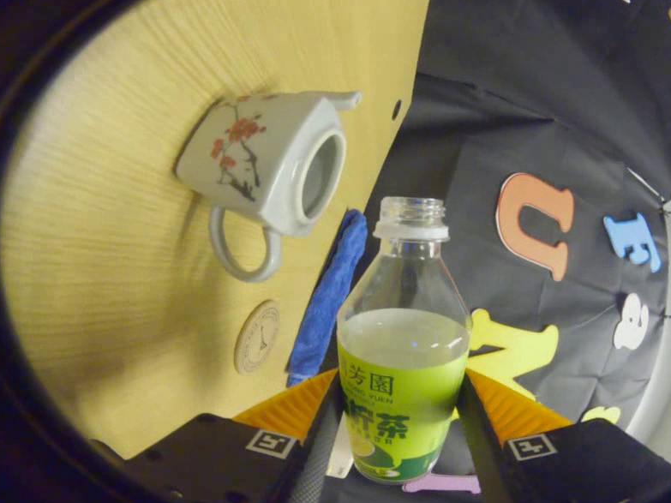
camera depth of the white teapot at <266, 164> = 0.091 metres
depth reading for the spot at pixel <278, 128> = 0.092 metres
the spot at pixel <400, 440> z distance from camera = 0.098 metres
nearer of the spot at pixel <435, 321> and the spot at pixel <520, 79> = the spot at pixel <435, 321>
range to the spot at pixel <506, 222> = 0.648 metres
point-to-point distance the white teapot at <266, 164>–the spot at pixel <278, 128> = 0.017 metres
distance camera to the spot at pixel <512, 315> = 0.588 metres
